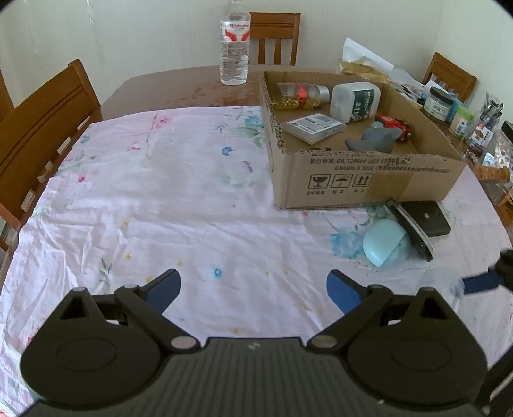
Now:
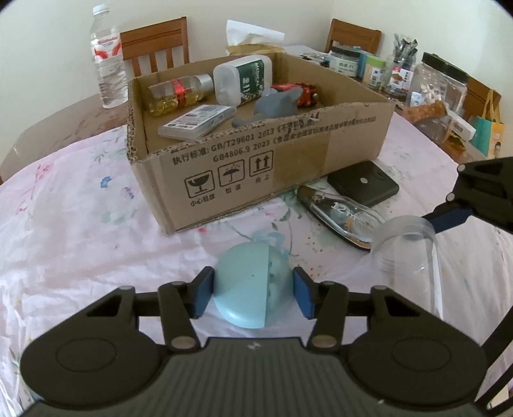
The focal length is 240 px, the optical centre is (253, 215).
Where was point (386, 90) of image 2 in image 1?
[467, 142]
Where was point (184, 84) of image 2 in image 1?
[307, 90]
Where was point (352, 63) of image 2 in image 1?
[445, 108]
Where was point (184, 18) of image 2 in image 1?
[298, 15]
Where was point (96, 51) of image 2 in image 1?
[227, 32]
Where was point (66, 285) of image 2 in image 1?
[180, 222]
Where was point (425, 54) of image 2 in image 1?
[505, 122]
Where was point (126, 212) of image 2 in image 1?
[245, 181]
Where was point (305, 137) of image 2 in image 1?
[396, 171]
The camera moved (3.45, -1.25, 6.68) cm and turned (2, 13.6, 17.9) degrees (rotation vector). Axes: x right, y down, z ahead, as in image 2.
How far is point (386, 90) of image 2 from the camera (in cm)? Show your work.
Same point in image 1: (467, 142)
Lens distortion: too large to triangulate
Depth ~ 43.7 cm
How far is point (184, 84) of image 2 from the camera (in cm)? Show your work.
Same point in image 1: (307, 90)
Lens distortion: too large to triangulate
Depth ~ 28.2 cm
